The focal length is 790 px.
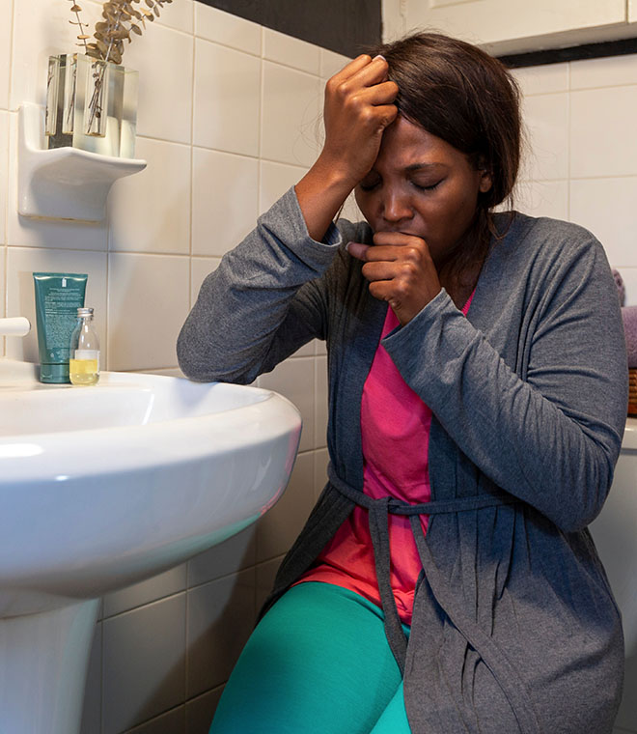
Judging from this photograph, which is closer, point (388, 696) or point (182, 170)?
point (388, 696)

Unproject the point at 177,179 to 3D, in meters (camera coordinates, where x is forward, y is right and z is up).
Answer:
(1.26, -0.23, 0.30)

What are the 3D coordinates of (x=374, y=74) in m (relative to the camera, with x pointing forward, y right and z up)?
(0.94, 0.07, 0.35)

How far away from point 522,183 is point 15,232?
1.05m

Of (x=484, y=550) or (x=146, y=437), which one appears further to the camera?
(x=484, y=550)

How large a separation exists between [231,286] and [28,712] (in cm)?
50

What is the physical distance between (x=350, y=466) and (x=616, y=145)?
0.92 metres

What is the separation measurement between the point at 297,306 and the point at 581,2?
2.94ft

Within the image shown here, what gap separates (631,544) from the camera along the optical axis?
1267 mm

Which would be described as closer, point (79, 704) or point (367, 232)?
point (79, 704)

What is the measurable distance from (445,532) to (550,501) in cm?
15

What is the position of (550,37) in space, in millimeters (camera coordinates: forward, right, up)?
(1553, 458, 651)

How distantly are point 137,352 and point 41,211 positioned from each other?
0.86 feet

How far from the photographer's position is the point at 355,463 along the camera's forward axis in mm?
1072

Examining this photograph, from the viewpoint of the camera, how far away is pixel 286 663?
89 centimetres

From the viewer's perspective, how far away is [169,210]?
1.26 metres

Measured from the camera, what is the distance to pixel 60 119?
102 cm

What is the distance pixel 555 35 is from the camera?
1.54 metres

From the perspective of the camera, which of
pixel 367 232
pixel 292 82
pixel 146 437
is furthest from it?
pixel 292 82

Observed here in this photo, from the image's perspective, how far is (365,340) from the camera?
1.08 m

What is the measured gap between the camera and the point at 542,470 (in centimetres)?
86

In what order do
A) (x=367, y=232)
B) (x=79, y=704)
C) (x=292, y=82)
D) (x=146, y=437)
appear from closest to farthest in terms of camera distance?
(x=146, y=437) < (x=79, y=704) < (x=367, y=232) < (x=292, y=82)

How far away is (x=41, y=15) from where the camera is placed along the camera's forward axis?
3.47 feet
